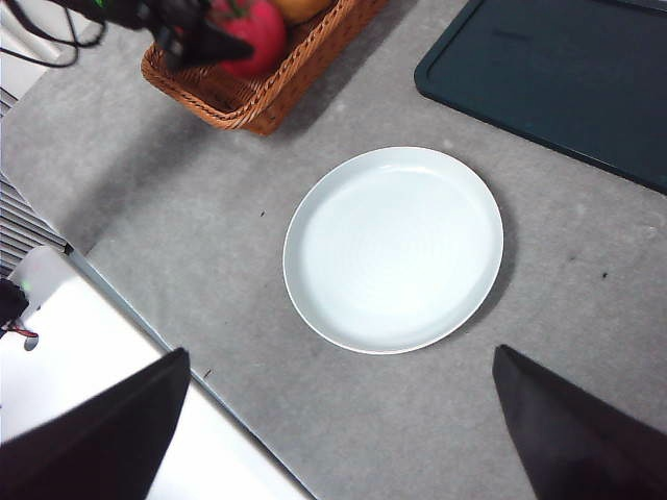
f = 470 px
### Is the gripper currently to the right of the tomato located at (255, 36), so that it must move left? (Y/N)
Y

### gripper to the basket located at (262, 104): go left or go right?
left

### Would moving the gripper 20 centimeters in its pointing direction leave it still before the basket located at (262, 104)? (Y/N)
Y

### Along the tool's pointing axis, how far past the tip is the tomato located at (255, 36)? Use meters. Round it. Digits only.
0.40

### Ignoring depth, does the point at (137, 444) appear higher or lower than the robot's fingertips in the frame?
lower

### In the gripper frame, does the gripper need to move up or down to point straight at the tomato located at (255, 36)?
up

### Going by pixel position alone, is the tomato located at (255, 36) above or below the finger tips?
above

